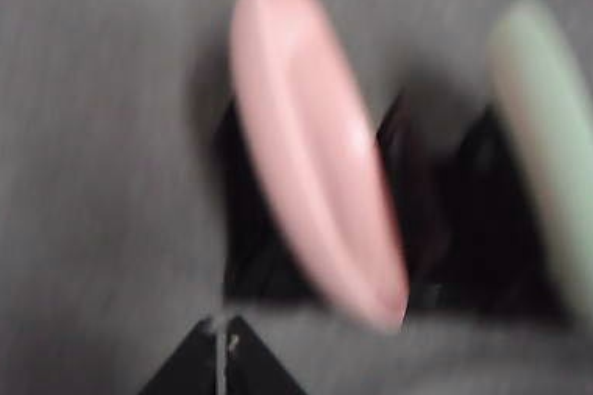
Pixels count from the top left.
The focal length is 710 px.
the pale pink plate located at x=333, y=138 ahead of fingertips along the gripper's axis: 23.0 cm
the pale pink plate left-right relation to gripper: Right
